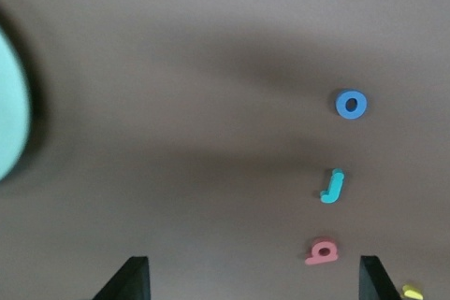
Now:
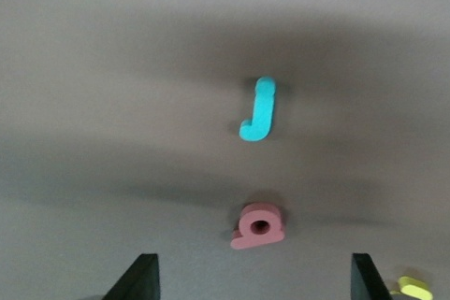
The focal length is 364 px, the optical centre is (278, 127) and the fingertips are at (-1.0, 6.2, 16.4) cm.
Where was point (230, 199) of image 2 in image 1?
[307, 234]
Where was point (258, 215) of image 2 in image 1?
[324, 244]
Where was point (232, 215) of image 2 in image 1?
[306, 244]
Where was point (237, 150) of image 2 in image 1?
[316, 206]
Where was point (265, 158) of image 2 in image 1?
[333, 212]
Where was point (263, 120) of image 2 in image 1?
[335, 192]
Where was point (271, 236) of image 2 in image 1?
[330, 257]
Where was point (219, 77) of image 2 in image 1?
[312, 167]
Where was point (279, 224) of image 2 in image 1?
[335, 250]
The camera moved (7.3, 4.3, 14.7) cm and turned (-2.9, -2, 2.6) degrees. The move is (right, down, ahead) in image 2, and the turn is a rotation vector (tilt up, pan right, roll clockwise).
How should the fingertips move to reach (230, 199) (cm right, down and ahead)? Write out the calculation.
In image 1: (307, 234)
Lens distortion: small
Corrected for the turn = (307, 234) rotated by (2.9, 2, -2.6) degrees = (324, 213)
Disparity in x = 324 - 230 = 94 px
Pixels from centre = 324 - 278 = 46 px
Depth = (focal length × move right - pixels from centre × move ahead) / disparity = (364 × 7.3 - 46 × 14.7) / 94 = (2657.2 - 676.2) / 94 = 1981 / 94 = 21.1 cm
Right of the camera = (x - centre x) × depth / focal length = (230 - 278) × 21.1 / 364 = -2.8 cm
Down from the camera = (y - centre y) × depth / focal length = (199 - 127) × 21.1 / 364 = 4.2 cm
From the fingertips = (right, down, depth) - fingertips = (-2.8, 4.2, 21.1) - (-1.0, 6.2, 16.4) = (-1.8, -2.0, 4.7) cm
Between the fingers? no
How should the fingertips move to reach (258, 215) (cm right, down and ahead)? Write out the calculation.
In image 1: (324, 244)
Lens distortion: small
Corrected for the turn = (324, 244) rotated by (2.9, 2, -2.6) degrees = (341, 222)
Disparity in x = 341 - 258 = 83 px
Pixels from centre = 341 - 278 = 63 px
Depth = (focal length × move right - pixels from centre × move ahead) / disparity = (364 × 7.3 - 63 × 14.7) / 83 = (2657.2 - 926.1) / 83 = 1731.1 / 83 = 20.9 cm
Right of the camera = (x - centre x) × depth / focal length = (258 - 278) × 20.9 / 364 = -1.1 cm
Down from the camera = (y - centre y) × depth / focal length = (215 - 127) × 20.9 / 364 = 5.1 cm
From the fingertips = (right, down, depth) - fingertips = (-1.1, 5.1, 20.9) - (-1.0, 6.2, 16.4) = (-0.1, -1.1, 4.5) cm
Between the fingers? no
